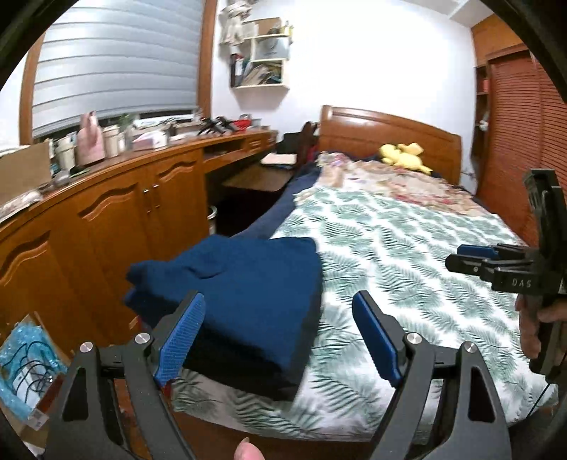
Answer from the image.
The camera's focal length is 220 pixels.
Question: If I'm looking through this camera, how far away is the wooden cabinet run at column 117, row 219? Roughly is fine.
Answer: About 61 cm.

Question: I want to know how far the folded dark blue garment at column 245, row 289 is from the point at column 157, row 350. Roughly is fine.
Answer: About 23 cm.

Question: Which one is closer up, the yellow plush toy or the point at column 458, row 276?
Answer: The point at column 458, row 276.

